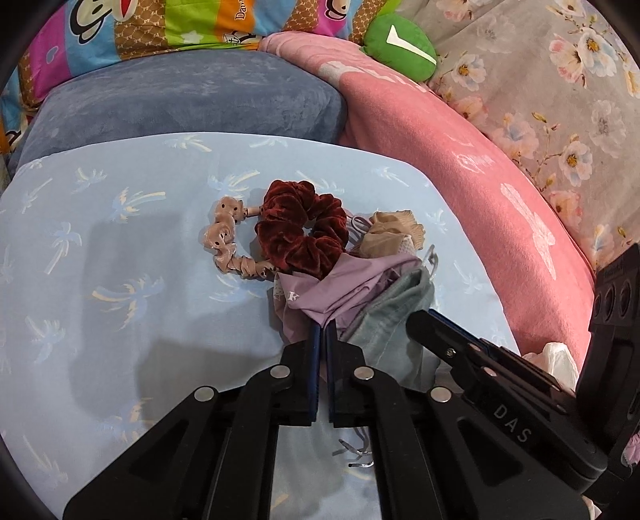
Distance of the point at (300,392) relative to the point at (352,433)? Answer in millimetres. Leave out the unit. 97
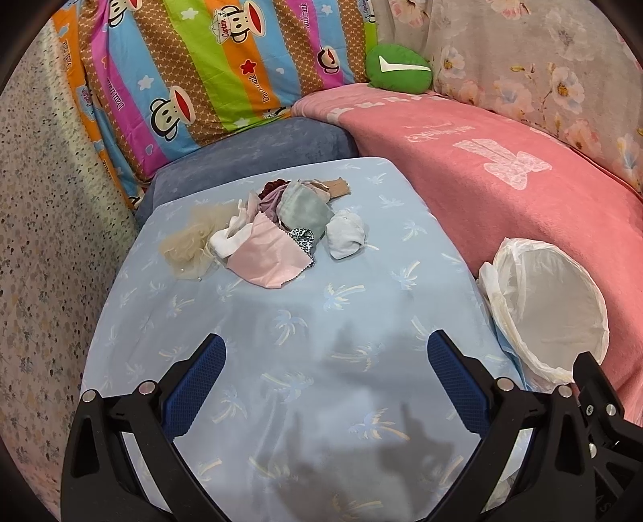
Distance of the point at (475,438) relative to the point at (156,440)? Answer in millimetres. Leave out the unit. 269
